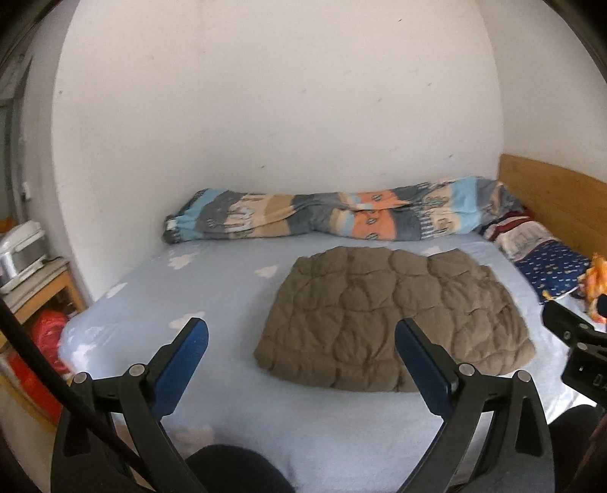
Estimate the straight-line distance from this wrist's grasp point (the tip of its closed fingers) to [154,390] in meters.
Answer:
0.090

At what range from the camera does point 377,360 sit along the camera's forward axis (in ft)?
1.018

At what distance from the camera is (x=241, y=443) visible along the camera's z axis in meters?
0.258

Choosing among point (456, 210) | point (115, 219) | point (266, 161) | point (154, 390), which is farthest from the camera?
point (266, 161)

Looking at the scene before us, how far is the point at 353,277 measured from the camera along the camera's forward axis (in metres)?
0.446

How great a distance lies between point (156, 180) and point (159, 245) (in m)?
0.317

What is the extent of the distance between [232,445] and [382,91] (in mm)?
1554

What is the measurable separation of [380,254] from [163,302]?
60.8 centimetres

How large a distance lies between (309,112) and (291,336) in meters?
1.259

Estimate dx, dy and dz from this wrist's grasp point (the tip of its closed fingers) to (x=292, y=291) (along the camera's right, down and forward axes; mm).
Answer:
(-19, 40, 328)

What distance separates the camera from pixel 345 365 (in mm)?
316

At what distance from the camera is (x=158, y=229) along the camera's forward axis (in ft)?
3.177

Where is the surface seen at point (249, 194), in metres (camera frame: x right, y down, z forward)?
(-0.292, -0.325, 1.236)

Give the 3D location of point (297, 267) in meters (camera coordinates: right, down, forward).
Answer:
(-0.010, 0.031, 0.533)

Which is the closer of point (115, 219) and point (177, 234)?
point (115, 219)

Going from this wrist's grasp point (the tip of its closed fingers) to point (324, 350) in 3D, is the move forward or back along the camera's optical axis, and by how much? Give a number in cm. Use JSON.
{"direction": "forward", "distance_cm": 20.3}

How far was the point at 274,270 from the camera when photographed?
73.6 cm

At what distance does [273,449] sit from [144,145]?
117.9cm

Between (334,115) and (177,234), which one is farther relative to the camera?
(334,115)

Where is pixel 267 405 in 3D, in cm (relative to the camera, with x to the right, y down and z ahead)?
(-5.7, 25.0, 32.5)

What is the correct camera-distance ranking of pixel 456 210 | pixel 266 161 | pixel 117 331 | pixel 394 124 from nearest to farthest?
pixel 117 331 → pixel 456 210 → pixel 394 124 → pixel 266 161

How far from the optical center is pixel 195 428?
273 millimetres

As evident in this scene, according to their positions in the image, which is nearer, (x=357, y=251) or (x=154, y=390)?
(x=154, y=390)

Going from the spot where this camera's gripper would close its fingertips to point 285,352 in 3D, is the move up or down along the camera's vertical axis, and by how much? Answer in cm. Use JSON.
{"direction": "down", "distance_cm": 11.7}

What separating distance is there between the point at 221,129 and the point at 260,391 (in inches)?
57.91

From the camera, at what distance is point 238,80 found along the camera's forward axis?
3.704 feet

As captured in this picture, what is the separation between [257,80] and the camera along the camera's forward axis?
1120 millimetres
